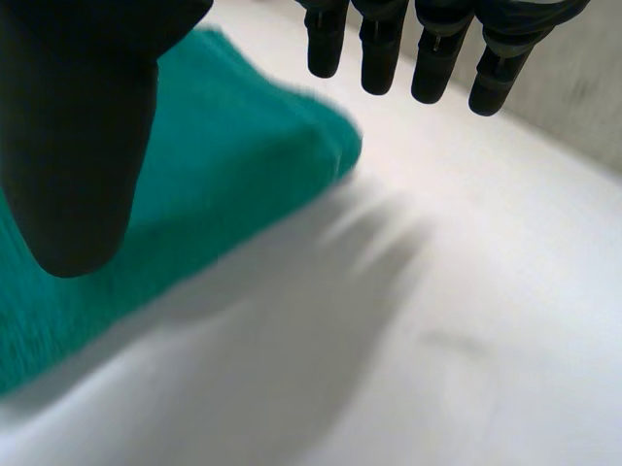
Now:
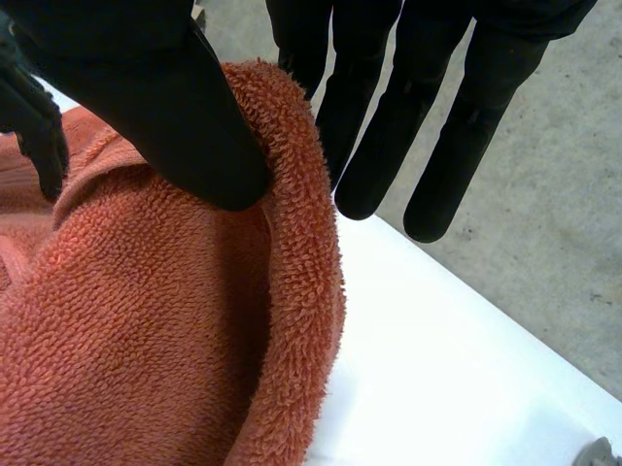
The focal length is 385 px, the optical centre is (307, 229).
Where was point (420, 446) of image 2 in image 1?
[589, 328]
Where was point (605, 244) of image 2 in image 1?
out of view
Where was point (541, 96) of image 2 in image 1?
out of view
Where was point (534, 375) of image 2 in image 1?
out of view
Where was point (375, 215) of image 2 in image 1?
[456, 88]
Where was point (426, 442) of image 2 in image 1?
[595, 323]
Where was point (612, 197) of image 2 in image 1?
out of view
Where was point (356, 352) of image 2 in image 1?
[483, 228]
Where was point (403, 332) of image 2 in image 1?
[528, 205]
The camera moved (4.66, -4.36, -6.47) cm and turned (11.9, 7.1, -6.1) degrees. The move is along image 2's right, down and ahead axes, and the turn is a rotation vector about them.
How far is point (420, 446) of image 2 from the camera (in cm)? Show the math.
Match in image 1: (589, 328)
Lens distortion: small
With the camera's turn undone = (589, 328) rotated by (-11.9, -7.1, 6.1) degrees = (525, 436)
Shift in x = 525 − 420 = 105 px
Pixels from centre = 525 − 307 = 218 px
Depth = (focal length × move right − pixels from centre × move ahead) ÷ shift = (385 × 4.66 − 218 × (-6.47)) ÷ 105 = (1794.1 − (-1410.46)) ÷ 105 = 3204.56 ÷ 105 = 30.5 cm
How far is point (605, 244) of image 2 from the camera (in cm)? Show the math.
Match in image 1: out of view, so can't triangulate
Estimated depth ≈ 55.7 cm
